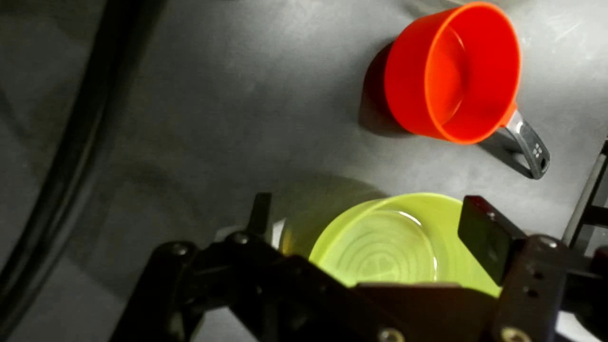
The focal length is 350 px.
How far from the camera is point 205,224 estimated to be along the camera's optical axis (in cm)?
20.6

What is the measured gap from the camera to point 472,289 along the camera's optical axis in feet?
0.32

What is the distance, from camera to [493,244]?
13.5 centimetres

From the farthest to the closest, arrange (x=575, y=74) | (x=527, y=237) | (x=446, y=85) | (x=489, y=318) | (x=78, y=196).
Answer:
(x=575, y=74), (x=446, y=85), (x=78, y=196), (x=527, y=237), (x=489, y=318)

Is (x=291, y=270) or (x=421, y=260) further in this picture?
(x=421, y=260)

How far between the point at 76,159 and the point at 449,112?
224 mm

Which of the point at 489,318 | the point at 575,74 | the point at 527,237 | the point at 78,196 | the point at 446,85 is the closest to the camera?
the point at 489,318

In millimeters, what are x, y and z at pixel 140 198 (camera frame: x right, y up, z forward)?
(-93, -15, 197)

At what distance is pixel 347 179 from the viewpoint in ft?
0.73

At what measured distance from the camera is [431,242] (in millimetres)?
235

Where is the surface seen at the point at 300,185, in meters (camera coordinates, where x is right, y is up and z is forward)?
(-0.002, -0.009, 0.216)

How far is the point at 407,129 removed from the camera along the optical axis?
210mm

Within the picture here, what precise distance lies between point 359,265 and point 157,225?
0.13 m

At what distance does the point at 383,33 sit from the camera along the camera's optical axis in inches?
8.66

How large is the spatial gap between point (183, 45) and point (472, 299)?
0.607ft

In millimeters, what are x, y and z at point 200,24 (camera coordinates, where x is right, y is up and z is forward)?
(-59, 83, 196)

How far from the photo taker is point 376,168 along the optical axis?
0.23m

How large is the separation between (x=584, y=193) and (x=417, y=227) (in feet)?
0.47

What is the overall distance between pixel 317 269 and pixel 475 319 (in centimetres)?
4.0

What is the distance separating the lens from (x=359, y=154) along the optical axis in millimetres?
223

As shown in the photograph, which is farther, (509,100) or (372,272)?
(372,272)

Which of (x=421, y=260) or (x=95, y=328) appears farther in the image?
(x=421, y=260)
